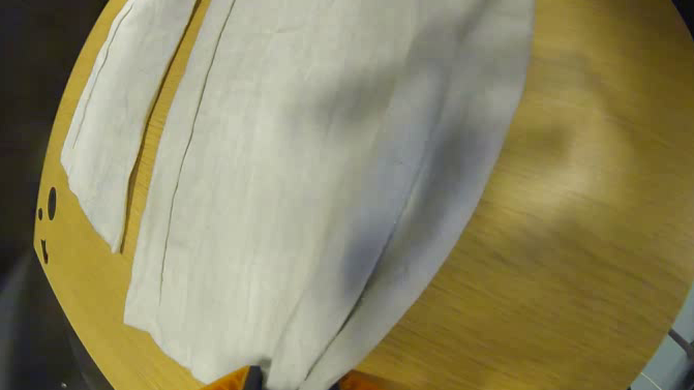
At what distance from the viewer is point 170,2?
247 millimetres

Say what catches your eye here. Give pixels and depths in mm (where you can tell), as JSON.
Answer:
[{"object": "white trousers", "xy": [315, 112], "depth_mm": 143}, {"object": "wooden table", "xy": [595, 236]}]

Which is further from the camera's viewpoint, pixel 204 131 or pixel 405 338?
pixel 204 131

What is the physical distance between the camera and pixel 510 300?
0.101 m

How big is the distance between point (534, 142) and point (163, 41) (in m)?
0.296

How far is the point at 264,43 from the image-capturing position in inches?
6.49

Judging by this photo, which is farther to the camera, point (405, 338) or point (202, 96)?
point (202, 96)

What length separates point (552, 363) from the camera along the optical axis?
0.088 metres

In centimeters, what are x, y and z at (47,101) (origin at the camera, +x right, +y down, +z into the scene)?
(-49.8, -20.3, 37.2)

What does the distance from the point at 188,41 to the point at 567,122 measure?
10.27 inches

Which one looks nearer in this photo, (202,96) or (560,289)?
(560,289)

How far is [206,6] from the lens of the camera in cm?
21.6

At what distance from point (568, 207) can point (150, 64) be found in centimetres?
31.7

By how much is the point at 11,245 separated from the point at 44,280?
0.102 metres

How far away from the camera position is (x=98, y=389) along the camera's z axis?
0.378 meters

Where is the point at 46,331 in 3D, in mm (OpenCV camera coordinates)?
(-532, 271, 358)

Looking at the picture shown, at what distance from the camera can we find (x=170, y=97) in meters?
0.219

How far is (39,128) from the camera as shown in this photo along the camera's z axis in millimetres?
376
